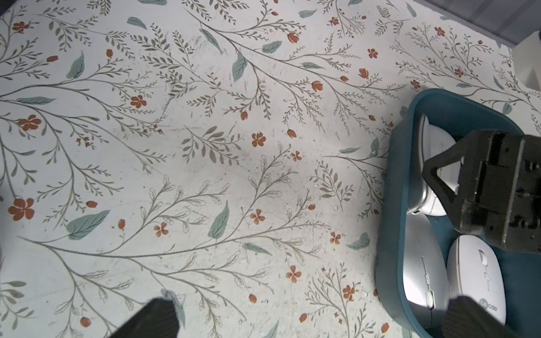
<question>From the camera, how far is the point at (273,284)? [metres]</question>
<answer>0.277 m or so.</answer>
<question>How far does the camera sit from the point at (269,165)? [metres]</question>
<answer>Estimated at 0.312 m.</answer>
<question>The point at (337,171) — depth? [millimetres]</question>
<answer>Roughly 321 mm from the viewpoint.</answer>
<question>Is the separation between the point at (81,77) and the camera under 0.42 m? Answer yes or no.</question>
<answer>yes</answer>
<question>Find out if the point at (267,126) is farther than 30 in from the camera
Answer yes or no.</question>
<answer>no</answer>
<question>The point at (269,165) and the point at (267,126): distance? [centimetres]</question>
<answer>4.4 cm or so.</answer>
